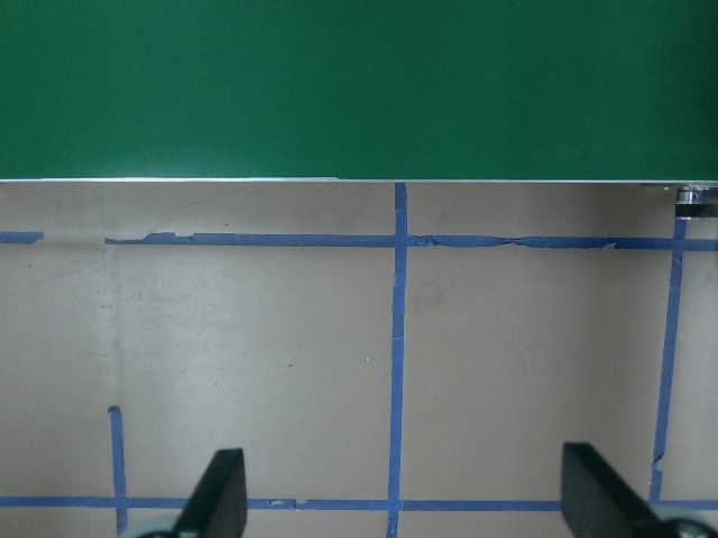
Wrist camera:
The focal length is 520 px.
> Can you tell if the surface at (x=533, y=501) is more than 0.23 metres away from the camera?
yes
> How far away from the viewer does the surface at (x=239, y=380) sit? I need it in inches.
17.9 inches
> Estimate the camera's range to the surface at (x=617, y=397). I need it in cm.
45.9 centimetres
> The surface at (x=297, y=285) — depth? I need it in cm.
44.5 centimetres
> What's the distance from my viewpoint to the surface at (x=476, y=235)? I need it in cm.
44.0 centimetres
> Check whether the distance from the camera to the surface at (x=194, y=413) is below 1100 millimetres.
yes
